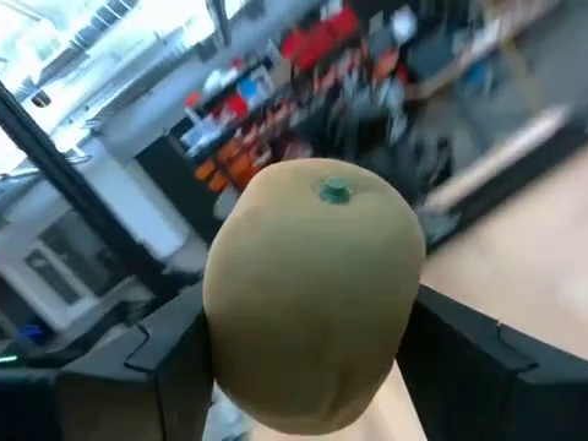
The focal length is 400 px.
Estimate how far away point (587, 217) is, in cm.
47.7
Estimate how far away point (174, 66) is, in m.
3.880
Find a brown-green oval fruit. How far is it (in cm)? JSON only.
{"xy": [316, 252], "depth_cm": 6.9}
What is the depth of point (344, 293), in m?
0.070
